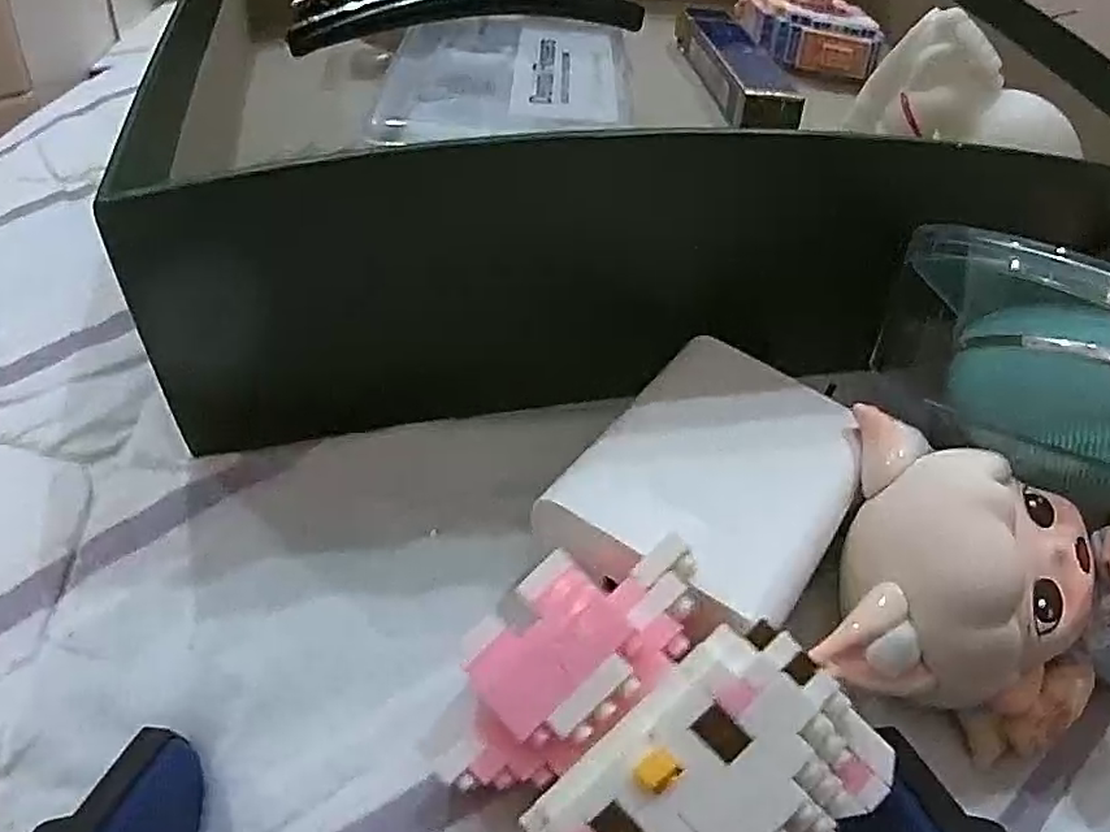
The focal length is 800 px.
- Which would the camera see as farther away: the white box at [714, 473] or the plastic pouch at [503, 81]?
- the plastic pouch
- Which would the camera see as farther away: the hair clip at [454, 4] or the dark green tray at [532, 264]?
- the hair clip
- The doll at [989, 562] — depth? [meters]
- 0.092 meters
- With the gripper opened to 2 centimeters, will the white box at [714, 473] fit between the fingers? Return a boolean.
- false
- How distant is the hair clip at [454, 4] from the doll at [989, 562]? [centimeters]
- 17.5 centimeters
